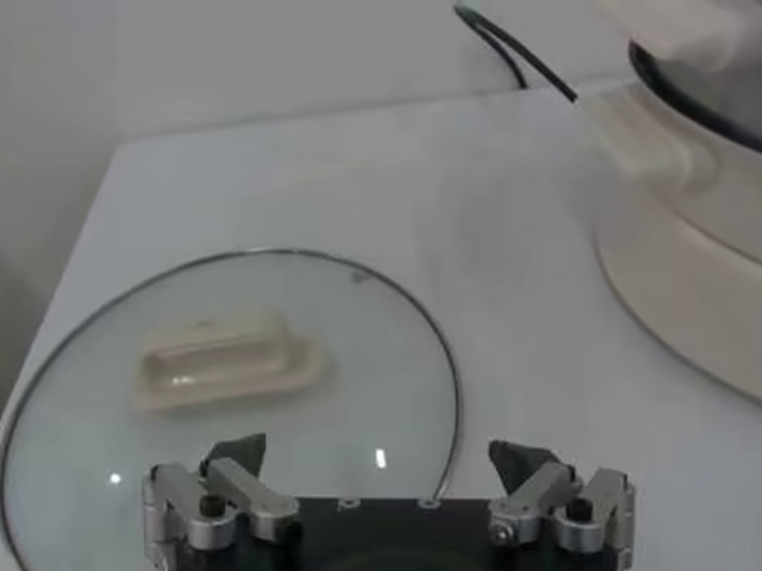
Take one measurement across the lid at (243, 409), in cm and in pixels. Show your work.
True span ≈ 28.5 cm
Edge pixels: (0, 521), (434, 322)
Span in the image = √((434 − 0)² + (521 − 322)²) = 477 px
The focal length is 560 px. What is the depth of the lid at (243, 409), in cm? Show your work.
Distance from the camera = focal length × true span ÷ span in the image = 560 × 28.5 ÷ 477 = 33.5 cm
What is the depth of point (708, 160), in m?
0.268
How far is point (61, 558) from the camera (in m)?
0.290
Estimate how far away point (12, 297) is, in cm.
73.2
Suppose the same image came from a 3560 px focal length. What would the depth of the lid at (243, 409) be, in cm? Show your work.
Distance from the camera = focal length × true span ÷ span in the image = 3560 × 28.5 ÷ 477 = 212.7 cm
